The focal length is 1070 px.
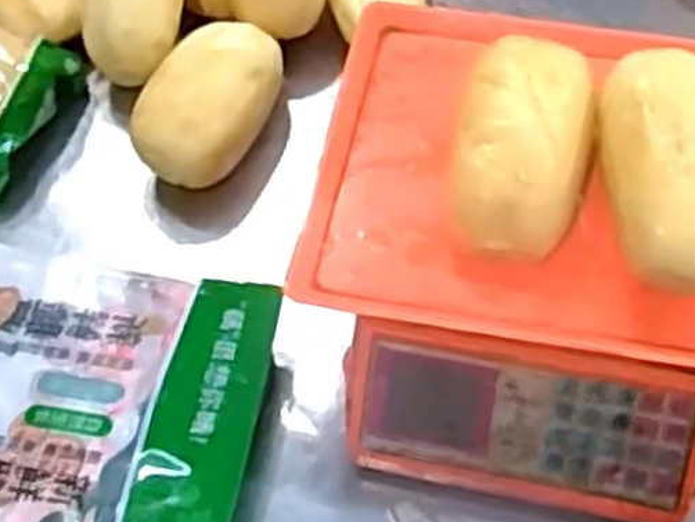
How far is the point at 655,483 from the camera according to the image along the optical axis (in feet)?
2.02

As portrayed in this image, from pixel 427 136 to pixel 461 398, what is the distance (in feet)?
0.53

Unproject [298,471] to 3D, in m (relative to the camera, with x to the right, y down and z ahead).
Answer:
(-0.031, 0.135, 0.684)

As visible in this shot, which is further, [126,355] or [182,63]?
[182,63]

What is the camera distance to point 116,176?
2.704 feet

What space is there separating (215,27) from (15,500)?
1.232 feet

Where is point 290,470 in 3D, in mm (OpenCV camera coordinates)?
(-37, 134, 683)

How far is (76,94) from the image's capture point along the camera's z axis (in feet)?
2.82

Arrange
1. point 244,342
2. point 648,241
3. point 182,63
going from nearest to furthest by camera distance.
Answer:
point 648,241 → point 244,342 → point 182,63

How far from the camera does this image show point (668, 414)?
603mm

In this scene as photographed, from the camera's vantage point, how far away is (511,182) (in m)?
0.58

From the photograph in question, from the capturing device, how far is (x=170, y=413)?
66.6 centimetres

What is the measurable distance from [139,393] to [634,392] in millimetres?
304

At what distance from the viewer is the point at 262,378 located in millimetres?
671

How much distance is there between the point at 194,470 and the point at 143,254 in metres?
0.19

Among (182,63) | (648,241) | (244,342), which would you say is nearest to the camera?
(648,241)

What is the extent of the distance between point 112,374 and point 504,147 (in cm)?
29.0

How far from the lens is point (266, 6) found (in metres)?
0.83

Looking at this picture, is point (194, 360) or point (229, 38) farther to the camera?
point (229, 38)

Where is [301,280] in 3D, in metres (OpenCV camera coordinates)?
(-0.026, 0.011, 0.613)

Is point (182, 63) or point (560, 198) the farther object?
point (182, 63)

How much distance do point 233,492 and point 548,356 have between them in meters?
0.20

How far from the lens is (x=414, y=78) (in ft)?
2.28
